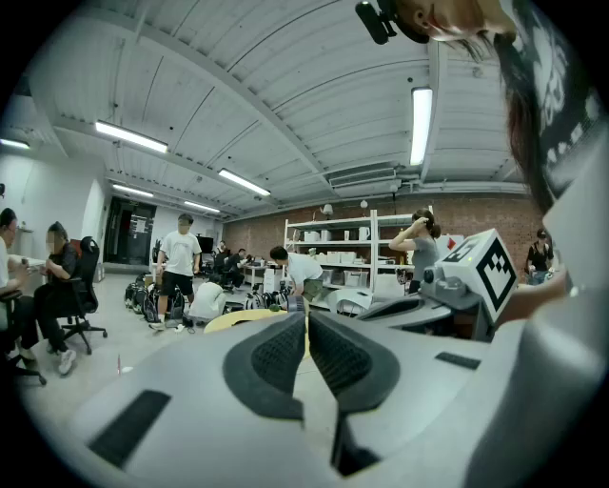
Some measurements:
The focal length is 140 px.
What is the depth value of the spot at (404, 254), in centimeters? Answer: 217.2 centimeters or so.
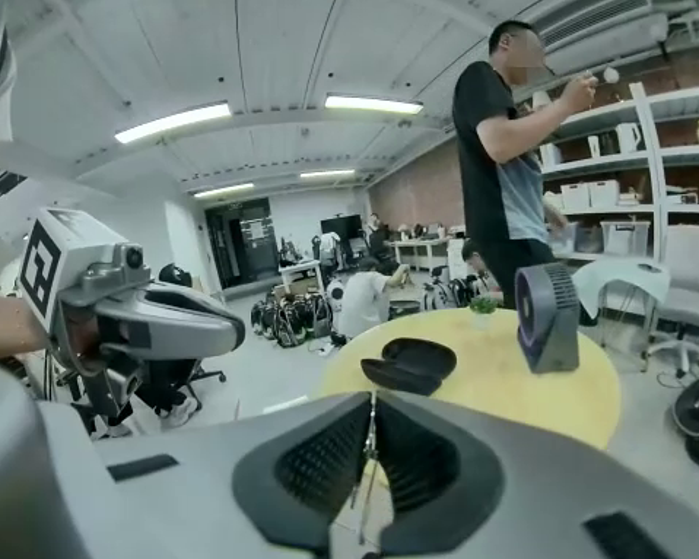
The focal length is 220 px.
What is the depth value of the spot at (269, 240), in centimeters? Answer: 514.3 centimeters or so.
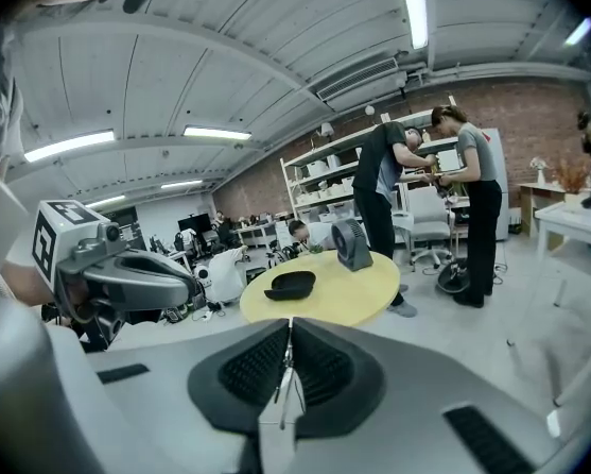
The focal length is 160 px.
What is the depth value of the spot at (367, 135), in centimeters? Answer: 205.7 centimeters or so.
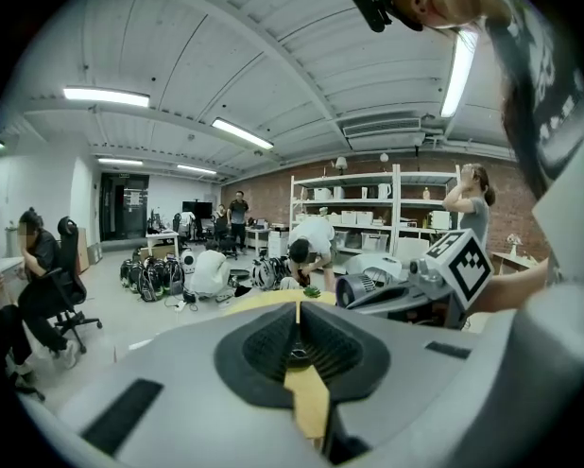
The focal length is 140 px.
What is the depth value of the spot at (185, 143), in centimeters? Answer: 264.0 centimeters or so.
